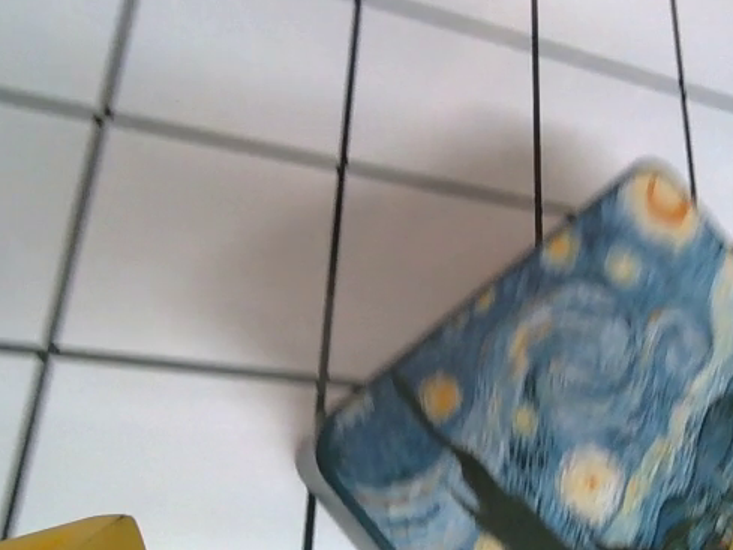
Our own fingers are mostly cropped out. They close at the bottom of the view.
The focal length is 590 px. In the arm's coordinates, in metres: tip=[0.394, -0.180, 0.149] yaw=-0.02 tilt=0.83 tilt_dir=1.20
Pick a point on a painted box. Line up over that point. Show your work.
Painted box: at (597, 460)
Going straight down, the gripper lands at: (302, 526)
Offset right in the image ≈ 0.080 m
Offset up in the image ≈ 0.020 m
Image right, in the arm's axes = (cos(yaw), sin(yaw)) = (cos(-0.02), sin(-0.02)) = (1.000, -0.020)
Image up, in the arm's axes = (-sin(yaw), cos(yaw)) = (0.020, 1.000)
Move = offset right · image right + offset up · image up = 0.080 · (1.000, -0.020) + 0.020 · (0.020, 1.000) = (0.080, 0.018) m
New position = tip + move = (0.394, -0.180) + (0.080, 0.018) = (0.474, -0.162) m
Length of the move = √(0.080² + 0.018²) = 0.082 m
Lined up before moving (within 0.02 m)? 0.082 ≥ 0.02, so no
